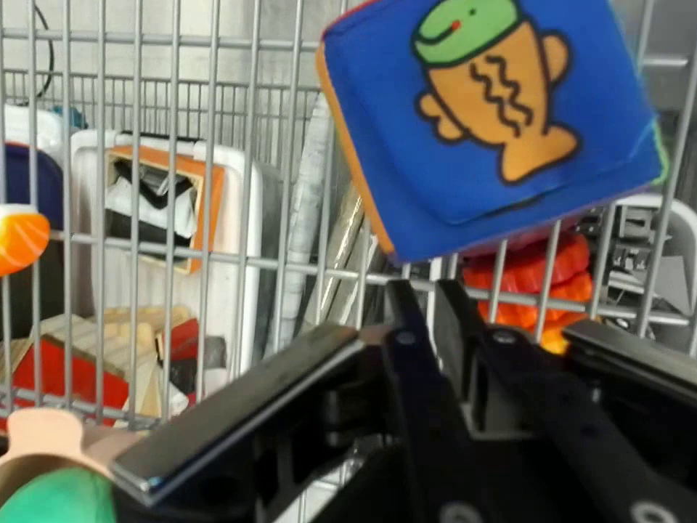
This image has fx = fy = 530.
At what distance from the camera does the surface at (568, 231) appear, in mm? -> approx. 613 mm
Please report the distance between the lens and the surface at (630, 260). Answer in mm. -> approx. 669 mm
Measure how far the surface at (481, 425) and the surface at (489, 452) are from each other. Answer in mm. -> approx. 40 mm
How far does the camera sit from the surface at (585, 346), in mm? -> approx. 122 mm
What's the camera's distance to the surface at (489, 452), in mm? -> approx. 91 mm
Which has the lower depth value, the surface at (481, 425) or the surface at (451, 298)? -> the surface at (481, 425)
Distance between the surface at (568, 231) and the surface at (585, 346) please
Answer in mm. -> approx. 532 mm
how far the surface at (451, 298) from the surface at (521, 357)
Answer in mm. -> approx. 39 mm
